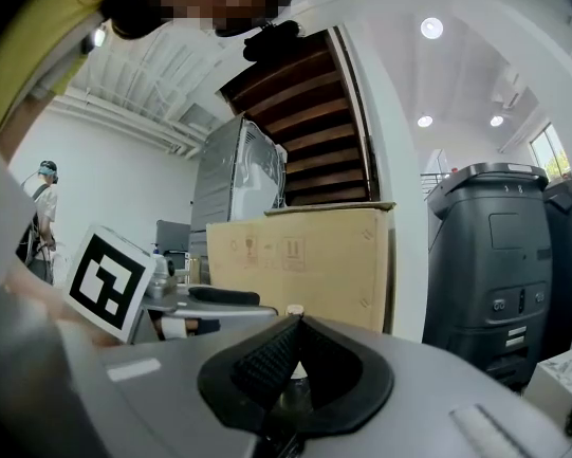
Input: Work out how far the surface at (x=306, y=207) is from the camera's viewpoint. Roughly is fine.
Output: Estimated at 12 inches.
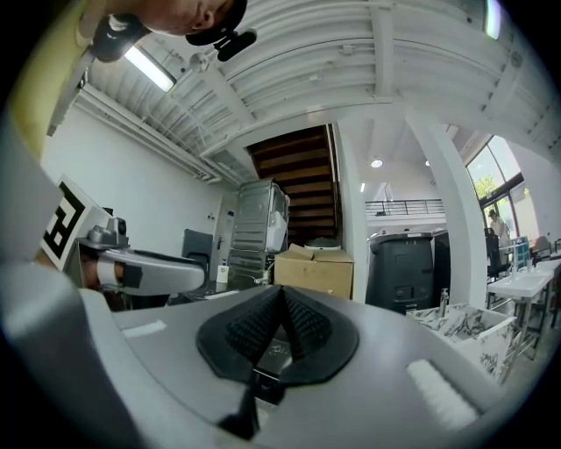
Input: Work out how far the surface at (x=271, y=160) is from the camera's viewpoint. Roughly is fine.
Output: Estimated at 82 inches.
